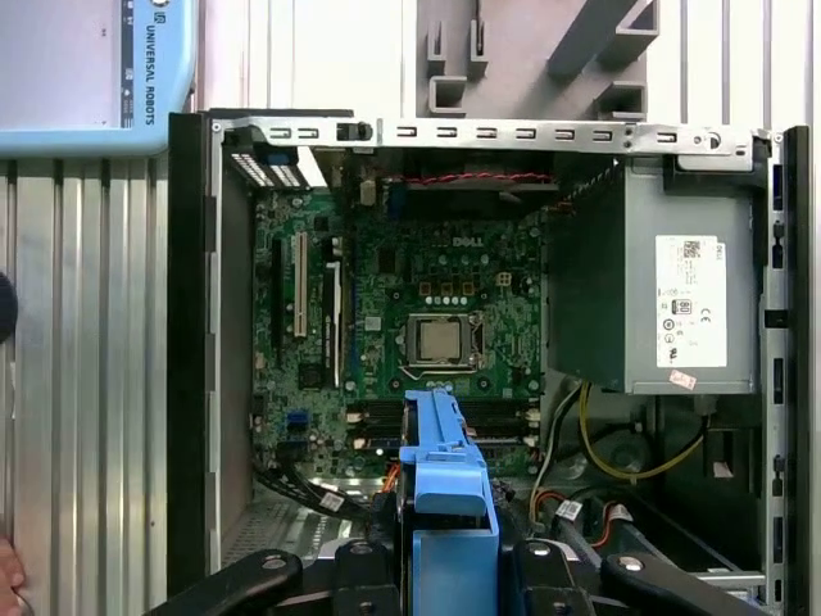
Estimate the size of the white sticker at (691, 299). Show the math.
Real size ≈ 7.7 cm
Edges: (691, 236), (691, 366)
Apparent size = 366 - 236 = 130 px
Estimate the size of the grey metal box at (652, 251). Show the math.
Real size ≈ 13.8 cm
Edges: (652, 158), (652, 393)
Apparent size = 393 - 158 = 235 px
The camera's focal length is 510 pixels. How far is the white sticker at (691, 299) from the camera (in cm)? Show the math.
Distance from the camera = focal length × real size / apparent size = 510 × 7.7 / 130 = 30.2 cm
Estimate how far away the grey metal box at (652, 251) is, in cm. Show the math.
Distance from the camera = focal length × real size / apparent size = 510 × 13.8 / 235 = 29.9 cm
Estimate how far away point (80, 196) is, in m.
0.440
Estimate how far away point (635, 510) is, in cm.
40.3
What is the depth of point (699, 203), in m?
0.299
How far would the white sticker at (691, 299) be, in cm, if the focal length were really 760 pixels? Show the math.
Distance from the camera = focal length × real size / apparent size = 760 × 7.7 / 130 = 45.0 cm
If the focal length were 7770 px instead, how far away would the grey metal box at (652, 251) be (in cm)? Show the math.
Distance from the camera = focal length × real size / apparent size = 7770 × 13.8 / 235 = 456.3 cm
